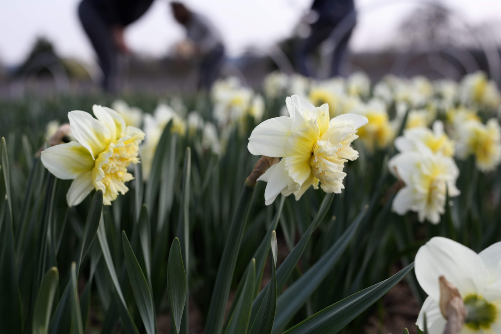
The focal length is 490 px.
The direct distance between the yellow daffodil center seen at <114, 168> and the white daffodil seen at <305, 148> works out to 15.1 centimeters.
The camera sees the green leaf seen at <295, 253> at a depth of 39.7 centimeters.
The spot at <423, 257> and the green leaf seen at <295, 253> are 11.7 centimeters apart.
